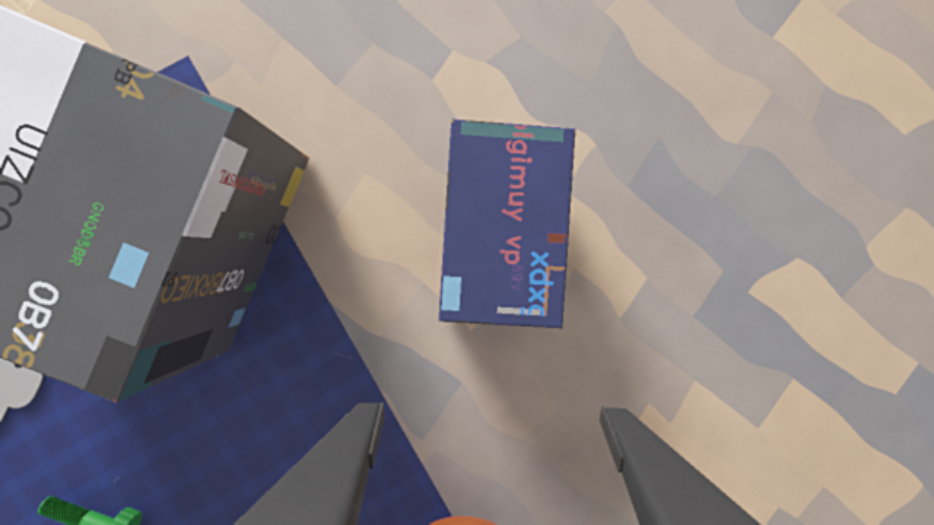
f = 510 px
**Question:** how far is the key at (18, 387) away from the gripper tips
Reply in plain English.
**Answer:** The Euclidean distance from the gripper fingertips to the key at (18, 387) is 22.1 cm.

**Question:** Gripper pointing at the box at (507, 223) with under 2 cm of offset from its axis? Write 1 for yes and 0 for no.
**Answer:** 0

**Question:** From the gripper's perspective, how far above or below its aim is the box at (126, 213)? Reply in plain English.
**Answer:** According to the wrist camera, the box at (126, 213) sits relative to the claw's center line at 4.9 cm up.

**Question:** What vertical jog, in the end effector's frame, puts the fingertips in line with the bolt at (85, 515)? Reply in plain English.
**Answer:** In the tool frame, the up-or-down offset from the tool line to the bolt at (85, 515) is 9.0 cm down.

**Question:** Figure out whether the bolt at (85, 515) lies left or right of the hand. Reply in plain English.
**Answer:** The bolt at (85, 515) is positioned to the gripper's left.

